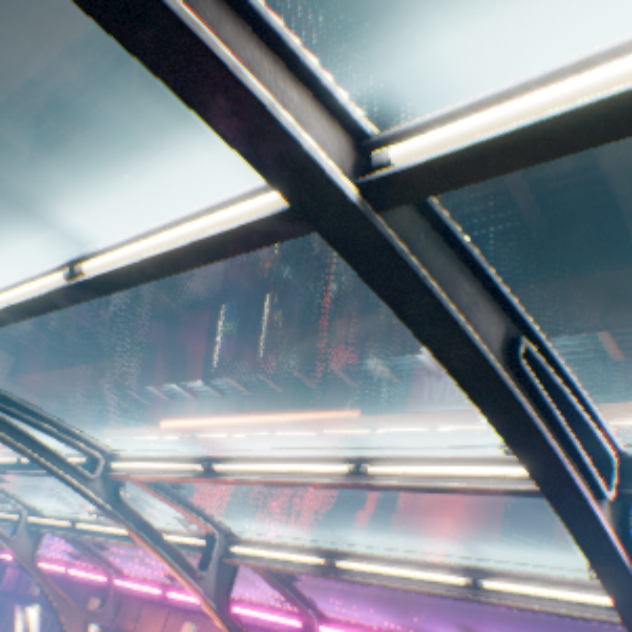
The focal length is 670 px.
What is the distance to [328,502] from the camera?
44.1 m

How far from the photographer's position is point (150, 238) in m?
4.25

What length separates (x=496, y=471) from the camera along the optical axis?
5.94 metres

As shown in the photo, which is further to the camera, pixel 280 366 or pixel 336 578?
pixel 280 366

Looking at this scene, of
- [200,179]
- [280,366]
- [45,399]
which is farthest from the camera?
[45,399]

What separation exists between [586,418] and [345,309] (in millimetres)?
13488

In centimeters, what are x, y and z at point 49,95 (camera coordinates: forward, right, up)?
(1630, -640, 510)

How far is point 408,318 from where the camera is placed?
145 inches

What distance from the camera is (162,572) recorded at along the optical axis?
58.7ft

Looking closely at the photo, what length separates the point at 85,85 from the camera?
1519cm

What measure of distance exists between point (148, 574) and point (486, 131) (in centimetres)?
1829

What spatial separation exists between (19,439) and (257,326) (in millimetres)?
11881

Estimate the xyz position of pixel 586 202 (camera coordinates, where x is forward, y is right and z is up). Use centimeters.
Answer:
(1499, 549, 218)

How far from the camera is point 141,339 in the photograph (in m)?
24.4

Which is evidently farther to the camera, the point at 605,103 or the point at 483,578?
the point at 483,578

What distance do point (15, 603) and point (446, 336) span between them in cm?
2276

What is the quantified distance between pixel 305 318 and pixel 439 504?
24.1m

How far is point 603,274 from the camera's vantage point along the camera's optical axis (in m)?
14.3

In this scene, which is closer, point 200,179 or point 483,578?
point 483,578

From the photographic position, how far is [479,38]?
15010 millimetres

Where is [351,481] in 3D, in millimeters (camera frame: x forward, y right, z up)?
(6819, 346, -1744)

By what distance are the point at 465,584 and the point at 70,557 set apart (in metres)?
16.7

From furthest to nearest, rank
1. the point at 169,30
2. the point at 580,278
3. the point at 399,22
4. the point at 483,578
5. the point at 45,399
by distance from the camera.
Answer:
the point at 45,399
the point at 580,278
the point at 399,22
the point at 483,578
the point at 169,30
